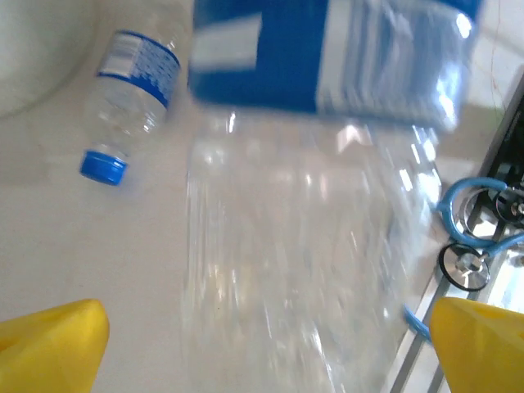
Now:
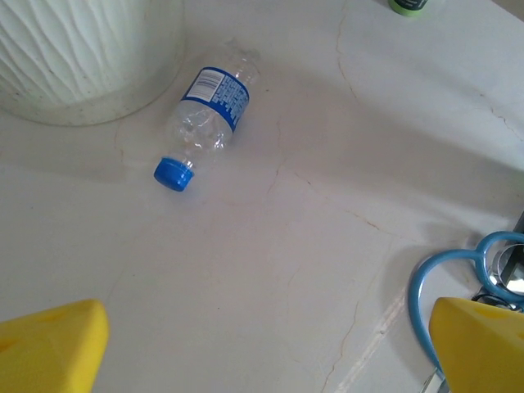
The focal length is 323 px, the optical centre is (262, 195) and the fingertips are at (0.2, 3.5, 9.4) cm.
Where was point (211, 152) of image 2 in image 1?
[143, 135]
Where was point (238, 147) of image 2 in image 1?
[176, 123]
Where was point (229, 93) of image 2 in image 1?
[152, 62]
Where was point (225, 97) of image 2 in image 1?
[147, 67]
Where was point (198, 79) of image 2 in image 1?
[111, 47]
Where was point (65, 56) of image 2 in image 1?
out of view
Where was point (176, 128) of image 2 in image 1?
[95, 114]
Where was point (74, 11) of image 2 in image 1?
out of view
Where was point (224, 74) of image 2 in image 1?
[141, 38]
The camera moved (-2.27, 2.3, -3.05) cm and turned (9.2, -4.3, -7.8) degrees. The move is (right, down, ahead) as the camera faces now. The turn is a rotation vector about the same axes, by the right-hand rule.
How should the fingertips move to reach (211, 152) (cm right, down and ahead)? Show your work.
In image 1: (143, 135)
Lens distortion: small
With the camera's turn undone = (143, 135) rotated by (-9.2, 4.3, 7.8) degrees = (177, 175)
Shift in x = 177 - 211 = -34 px
Pixels from centre = 177 - 262 = -85 px
Depth = (focal length * move right - pixels from centre * move ahead) / shift = (323 * (-2.27) - (-85) * (-3.05)) / (-34) = (-733.21 - 259.25) / (-34) = -992.46 / (-34) = 29.2 cm
Right of the camera = (x - centre x) * depth / focal length = (211 - 262) * 29.2 / 323 = -4.6 cm
Down from the camera = (y - centre y) * depth / focal length = (152 - 195) * 29.2 / 323 = -3.9 cm
Offset = (right, down, depth) - fingertips = (-4.6, -3.9, 29.2) - (0.2, 3.5, 9.4) = (-4.8, -7.4, 19.8) cm
Between the fingers? no
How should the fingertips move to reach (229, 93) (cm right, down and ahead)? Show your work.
In image 1: (152, 62)
Lens distortion: small
With the camera's turn undone = (152, 62) rotated by (-9.2, 4.3, 7.8) degrees = (198, 110)
Shift in x = 198 - 229 = -31 px
Pixels from centre = 198 - 262 = -64 px
Depth = (focal length * move right - pixels from centre * move ahead) / shift = (323 * (-2.27) - (-64) * (-3.05)) / (-31) = (-733.21 - 195.2) / (-31) = -928.41 / (-31) = 29.9 cm
Right of the camera = (x - centre x) * depth / focal length = (229 - 262) * 29.9 / 323 = -3.1 cm
Down from the camera = (y - centre y) * depth / focal length = (93 - 195) * 29.9 / 323 = -9.4 cm
Offset = (right, down, depth) - fingertips = (-3.1, -9.4, 29.9) - (0.2, 3.5, 9.4) = (-3.3, -12.9, 20.5) cm
Between the fingers? no
